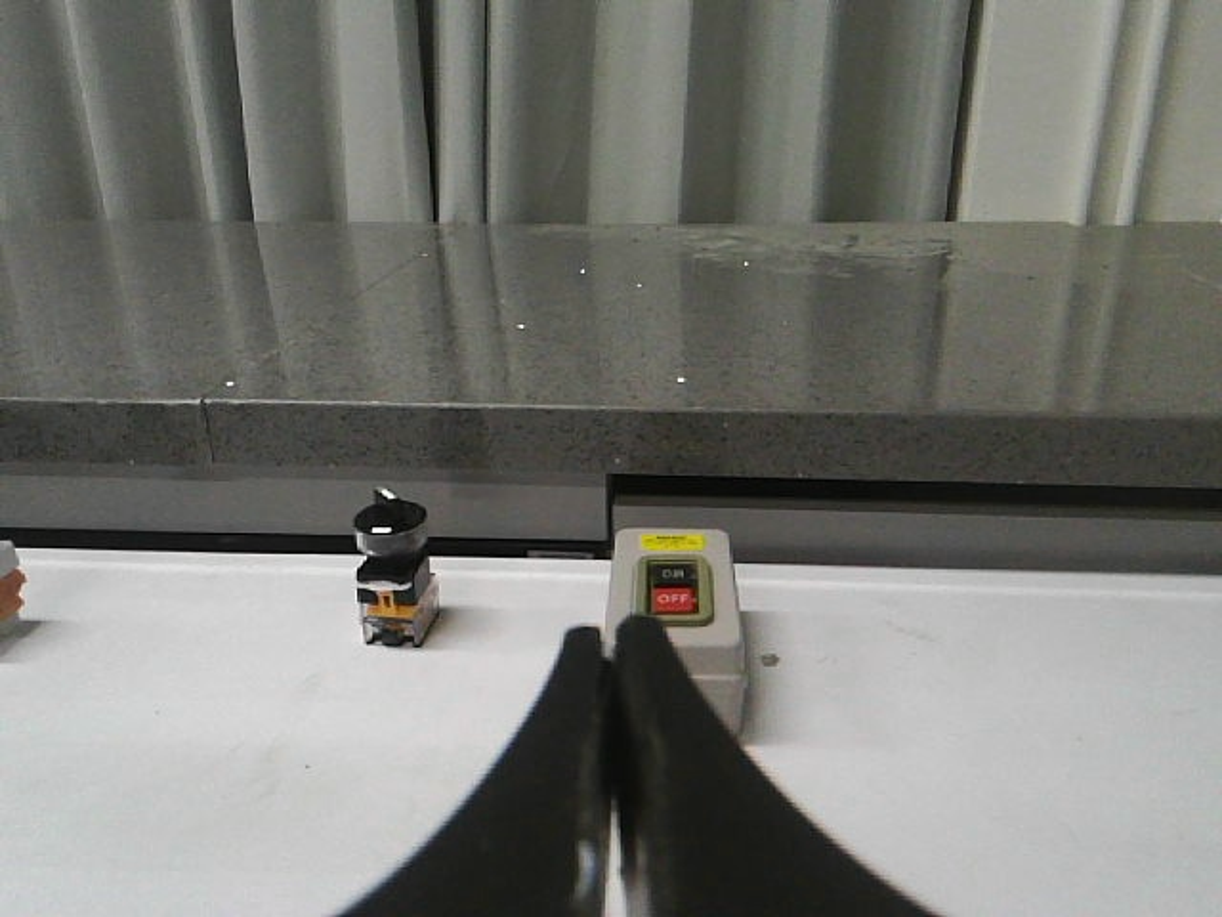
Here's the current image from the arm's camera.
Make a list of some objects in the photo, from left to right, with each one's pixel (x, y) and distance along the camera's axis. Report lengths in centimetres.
1. gray curtain: [577, 111], 110.1 cm
2. gray box: [713, 652], 37.9 cm

